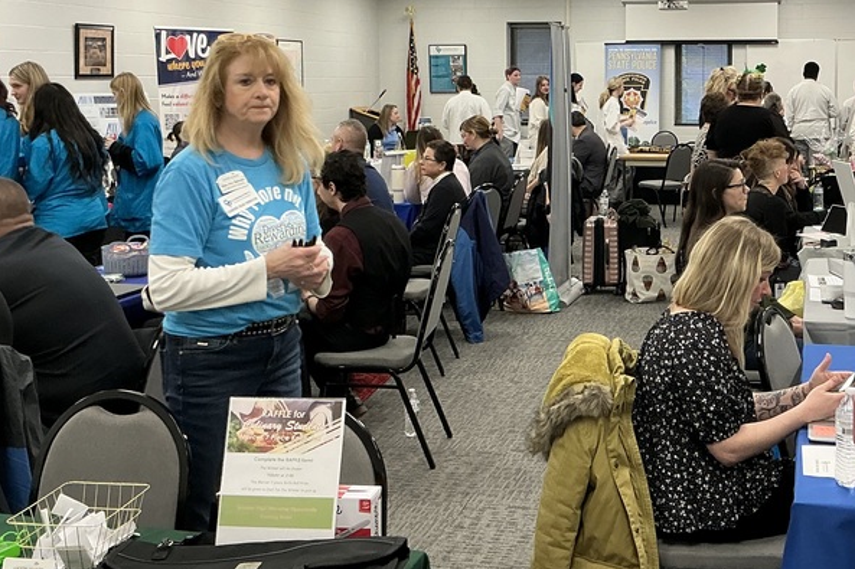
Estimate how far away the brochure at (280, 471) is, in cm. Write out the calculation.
Edges: (280, 398), (280, 541)
Actual size: about 26.0 cm
Size in pixels = 541 - 398 = 143 px
Focal length: about 1190 px
Distance = focal length * actual size / size in pixels = 1190 * 26.0 / 143 = 216.4 cm
